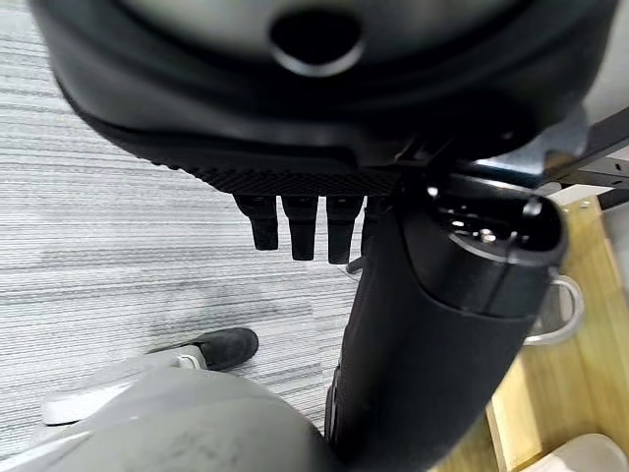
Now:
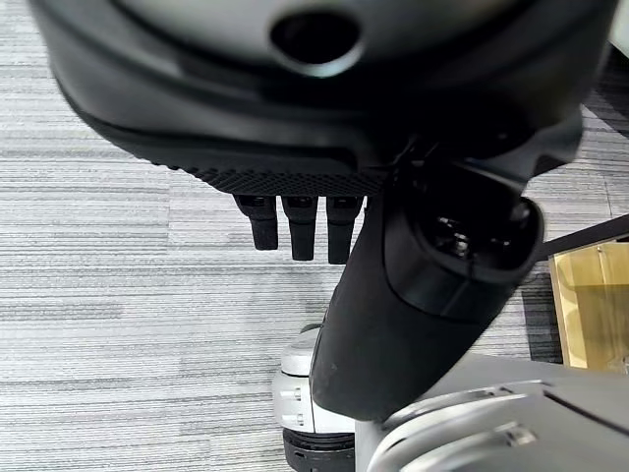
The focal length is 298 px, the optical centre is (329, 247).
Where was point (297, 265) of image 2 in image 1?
[133, 284]
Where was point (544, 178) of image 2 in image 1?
hidden
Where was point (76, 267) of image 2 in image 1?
out of view
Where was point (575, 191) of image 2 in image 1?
hidden
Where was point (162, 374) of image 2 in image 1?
out of view
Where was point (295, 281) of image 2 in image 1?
[131, 302]
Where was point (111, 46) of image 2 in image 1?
on the gripper
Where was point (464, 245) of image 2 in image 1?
on the gripper
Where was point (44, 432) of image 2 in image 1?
out of view
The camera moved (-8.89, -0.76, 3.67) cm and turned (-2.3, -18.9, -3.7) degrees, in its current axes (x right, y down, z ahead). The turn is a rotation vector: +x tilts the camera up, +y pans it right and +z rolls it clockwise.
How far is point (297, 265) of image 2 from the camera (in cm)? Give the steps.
In image 1: (133, 284)
Lens distortion: small
With the camera's turn undone = (133, 284) rotated by (2.3, 18.9, 3.7) degrees = (251, 260)
Parallax in x = 251 − 297 = -46 px
Pixels from centre = 251 − 329 = -78 px
Depth = (focal length × move right − pixels from centre × move ahead) ÷ parallax = (298 × (-8.89) − (-78) × 3.67) ÷ (-46) = (-2649.22 − (-286.26)) ÷ (-46) = -2362.96 ÷ (-46) = 51.4 cm
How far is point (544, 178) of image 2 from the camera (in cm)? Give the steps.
In image 1: hidden, so can't triangulate
Depth by eye ≈ 60.7 cm
